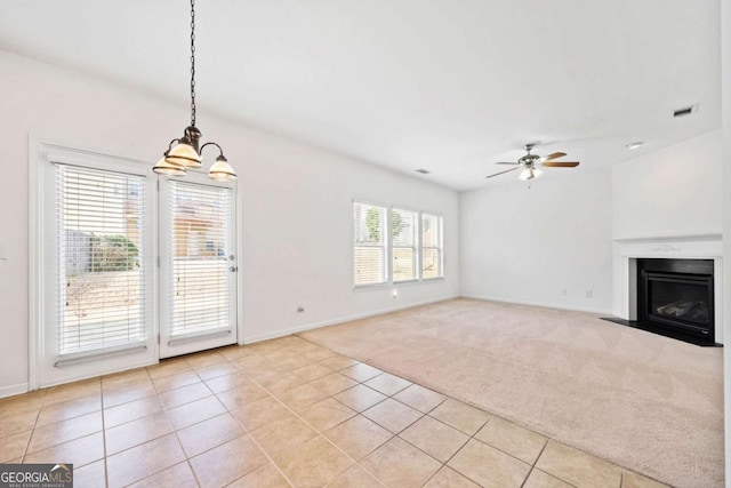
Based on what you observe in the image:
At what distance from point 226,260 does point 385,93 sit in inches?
107

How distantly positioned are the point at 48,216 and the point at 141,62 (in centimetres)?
160

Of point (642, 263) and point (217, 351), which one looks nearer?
point (217, 351)

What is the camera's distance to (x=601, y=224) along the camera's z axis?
550 centimetres

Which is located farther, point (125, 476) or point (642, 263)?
point (642, 263)

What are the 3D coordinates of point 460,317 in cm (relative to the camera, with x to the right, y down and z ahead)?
(174, 133, 527)

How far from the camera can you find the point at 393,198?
19.2 feet

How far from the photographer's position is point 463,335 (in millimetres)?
4121

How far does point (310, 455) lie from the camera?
1.72m

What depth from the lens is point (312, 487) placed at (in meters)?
1.49

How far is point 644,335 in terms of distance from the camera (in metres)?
4.11

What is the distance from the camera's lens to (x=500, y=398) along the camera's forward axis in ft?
7.73

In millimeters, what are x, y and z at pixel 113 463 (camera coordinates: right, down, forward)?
(-1445, 1258, 1656)

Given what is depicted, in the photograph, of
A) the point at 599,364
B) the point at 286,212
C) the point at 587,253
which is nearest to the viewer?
the point at 599,364

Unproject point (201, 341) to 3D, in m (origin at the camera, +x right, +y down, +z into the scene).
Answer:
(-1.94, 1.15, 3.41)

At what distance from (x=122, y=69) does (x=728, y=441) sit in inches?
181

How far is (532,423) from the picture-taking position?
2006 mm

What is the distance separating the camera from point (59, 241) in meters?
2.63

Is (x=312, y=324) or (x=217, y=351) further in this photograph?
(x=312, y=324)

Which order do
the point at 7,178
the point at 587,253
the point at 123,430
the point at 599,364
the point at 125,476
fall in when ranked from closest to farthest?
the point at 125,476 → the point at 123,430 → the point at 7,178 → the point at 599,364 → the point at 587,253

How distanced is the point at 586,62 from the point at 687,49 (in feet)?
2.21

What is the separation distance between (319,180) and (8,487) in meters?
4.00

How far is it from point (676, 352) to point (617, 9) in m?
3.76
